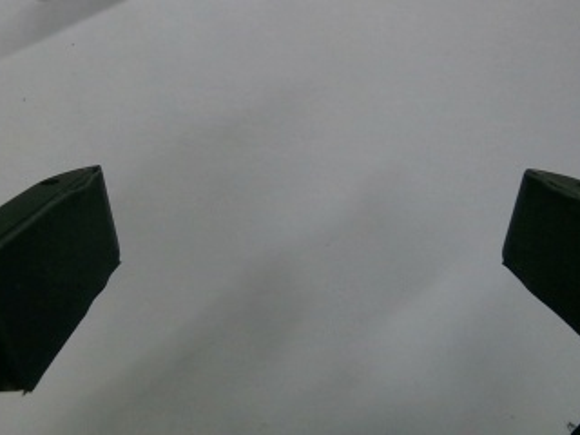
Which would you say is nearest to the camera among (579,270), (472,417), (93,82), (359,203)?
(579,270)

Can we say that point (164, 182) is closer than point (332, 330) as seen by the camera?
No

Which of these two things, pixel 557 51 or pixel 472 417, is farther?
pixel 557 51

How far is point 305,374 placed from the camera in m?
0.137

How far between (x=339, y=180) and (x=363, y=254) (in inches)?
1.34

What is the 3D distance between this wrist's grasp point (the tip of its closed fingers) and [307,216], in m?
0.054

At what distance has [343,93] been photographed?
188mm

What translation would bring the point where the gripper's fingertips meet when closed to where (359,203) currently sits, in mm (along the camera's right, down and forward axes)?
(25, -1, 57)

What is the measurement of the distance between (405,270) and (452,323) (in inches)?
0.99

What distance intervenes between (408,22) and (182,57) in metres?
0.120

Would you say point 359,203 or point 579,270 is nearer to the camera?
point 579,270

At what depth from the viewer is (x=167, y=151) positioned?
0.566 ft

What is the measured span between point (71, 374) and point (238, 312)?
0.200ft

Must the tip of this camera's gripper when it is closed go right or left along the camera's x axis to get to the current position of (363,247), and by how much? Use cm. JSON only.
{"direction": "right", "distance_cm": 2.5}

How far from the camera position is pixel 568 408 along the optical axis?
13.5 centimetres

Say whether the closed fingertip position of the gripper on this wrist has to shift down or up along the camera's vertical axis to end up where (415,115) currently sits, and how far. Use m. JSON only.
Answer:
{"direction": "up", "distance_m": 0.043}

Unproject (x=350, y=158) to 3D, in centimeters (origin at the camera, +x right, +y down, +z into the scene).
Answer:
(2.7, -2.6, 17.3)

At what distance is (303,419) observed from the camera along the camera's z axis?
0.132 m

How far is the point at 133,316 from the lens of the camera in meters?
0.144

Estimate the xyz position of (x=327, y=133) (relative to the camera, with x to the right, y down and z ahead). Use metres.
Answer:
(0.017, -0.038, 0.178)

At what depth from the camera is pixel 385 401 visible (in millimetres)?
134

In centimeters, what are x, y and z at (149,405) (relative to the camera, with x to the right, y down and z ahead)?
(-4.8, 6.4, 13.3)

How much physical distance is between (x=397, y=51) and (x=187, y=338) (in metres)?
0.168

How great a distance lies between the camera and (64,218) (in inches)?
2.83

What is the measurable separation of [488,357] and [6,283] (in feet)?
0.480

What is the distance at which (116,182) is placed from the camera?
166 millimetres

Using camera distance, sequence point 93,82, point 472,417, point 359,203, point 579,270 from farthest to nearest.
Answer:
point 93,82 > point 359,203 > point 472,417 > point 579,270
